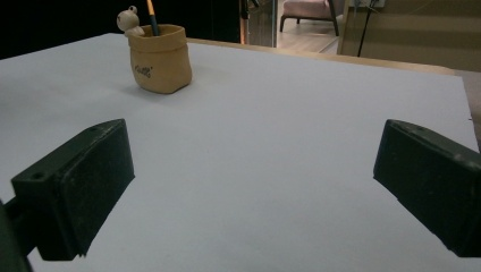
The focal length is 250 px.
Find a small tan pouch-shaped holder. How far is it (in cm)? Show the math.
Location: (159, 53)
Opposite edges: (130, 62), (188, 56)
Apparent size = √((188 - 130)² + (62 - 56)²) = 58 px
Real size ≈ 7.7 cm
Distance = focal length · real size / apparent size = 250 · 7.7 / 58 = 33.2 cm
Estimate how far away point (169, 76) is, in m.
0.325
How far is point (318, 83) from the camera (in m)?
0.342
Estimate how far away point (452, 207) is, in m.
0.064
